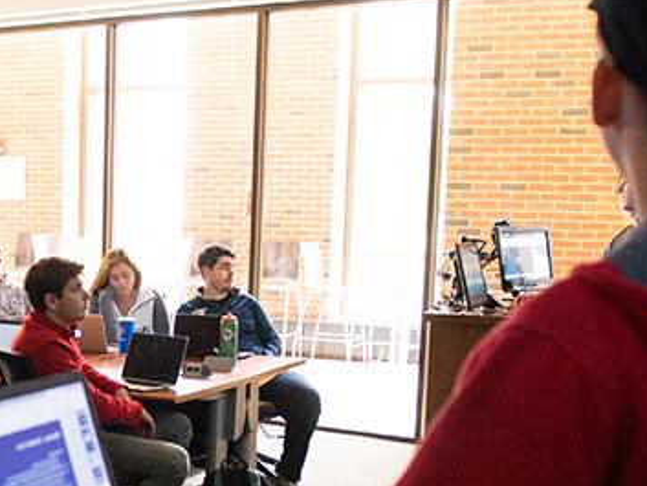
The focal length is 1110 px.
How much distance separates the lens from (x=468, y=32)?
7.01 meters

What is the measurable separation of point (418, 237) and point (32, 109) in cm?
327

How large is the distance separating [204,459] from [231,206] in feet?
9.44

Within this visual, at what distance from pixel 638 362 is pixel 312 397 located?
5.06 metres

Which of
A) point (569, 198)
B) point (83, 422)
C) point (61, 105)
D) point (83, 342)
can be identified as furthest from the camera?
point (61, 105)

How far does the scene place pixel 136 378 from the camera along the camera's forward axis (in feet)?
15.4

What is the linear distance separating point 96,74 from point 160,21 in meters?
0.72

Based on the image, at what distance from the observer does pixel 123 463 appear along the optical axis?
167 inches

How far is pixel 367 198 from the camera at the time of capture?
762 centimetres

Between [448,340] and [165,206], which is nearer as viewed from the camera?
[448,340]

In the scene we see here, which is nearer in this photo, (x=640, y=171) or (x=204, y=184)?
(x=640, y=171)

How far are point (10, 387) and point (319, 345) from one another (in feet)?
22.0

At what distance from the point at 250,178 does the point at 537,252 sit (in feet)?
6.64

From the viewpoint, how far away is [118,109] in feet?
26.6

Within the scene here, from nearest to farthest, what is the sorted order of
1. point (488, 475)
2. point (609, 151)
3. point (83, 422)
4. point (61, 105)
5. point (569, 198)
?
point (488, 475) → point (609, 151) → point (83, 422) → point (569, 198) → point (61, 105)

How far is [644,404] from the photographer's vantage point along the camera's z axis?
32.2 inches

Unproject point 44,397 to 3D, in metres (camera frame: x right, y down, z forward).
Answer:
(-0.42, 0.23, 1.62)

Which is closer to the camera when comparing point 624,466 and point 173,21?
point 624,466

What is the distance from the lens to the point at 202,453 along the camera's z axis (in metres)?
5.21

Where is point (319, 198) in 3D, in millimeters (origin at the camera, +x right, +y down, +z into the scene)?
(-36, -300, 7726)

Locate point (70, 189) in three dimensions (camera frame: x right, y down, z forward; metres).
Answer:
(-1.94, -0.41, 8.39)

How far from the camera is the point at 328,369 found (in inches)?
324

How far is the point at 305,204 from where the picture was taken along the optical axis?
771cm
